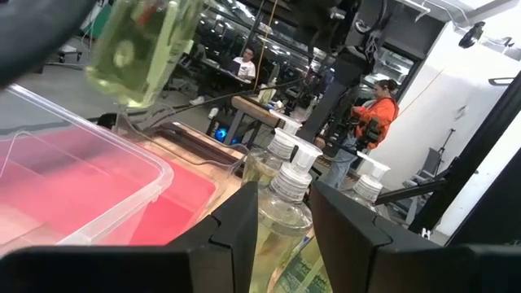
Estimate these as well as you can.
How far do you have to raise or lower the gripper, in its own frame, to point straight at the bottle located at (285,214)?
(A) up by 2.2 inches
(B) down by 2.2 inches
B
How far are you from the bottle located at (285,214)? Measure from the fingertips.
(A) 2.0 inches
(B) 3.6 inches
B
